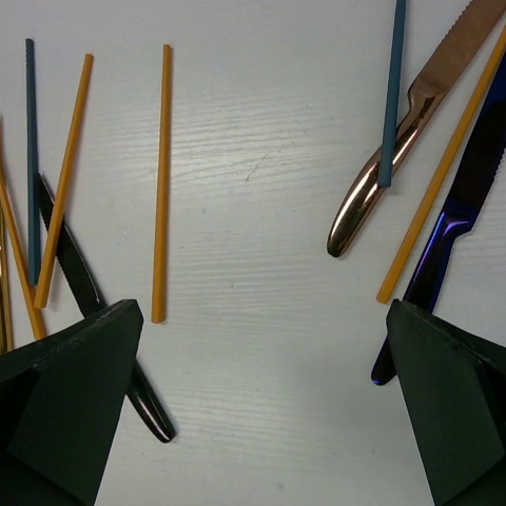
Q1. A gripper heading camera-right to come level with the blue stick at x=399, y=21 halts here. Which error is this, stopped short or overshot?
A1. stopped short

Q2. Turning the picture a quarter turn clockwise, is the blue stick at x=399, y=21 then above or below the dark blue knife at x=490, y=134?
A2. above

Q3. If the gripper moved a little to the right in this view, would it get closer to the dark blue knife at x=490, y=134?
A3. yes

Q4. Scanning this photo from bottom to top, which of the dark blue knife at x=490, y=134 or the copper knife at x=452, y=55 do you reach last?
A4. the copper knife

